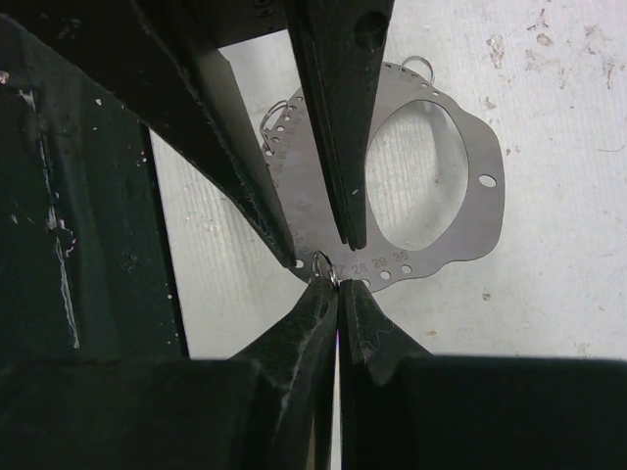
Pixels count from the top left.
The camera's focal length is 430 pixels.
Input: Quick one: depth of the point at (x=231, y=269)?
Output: Roughly 27.4 cm from the viewpoint.
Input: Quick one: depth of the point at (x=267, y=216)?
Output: Roughly 12.7 cm from the viewpoint.
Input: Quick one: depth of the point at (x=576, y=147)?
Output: Roughly 26.3 cm from the viewpoint.
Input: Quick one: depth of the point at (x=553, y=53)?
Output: Roughly 26.2 cm from the viewpoint.
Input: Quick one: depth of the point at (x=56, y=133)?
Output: Roughly 27.5 cm from the viewpoint.
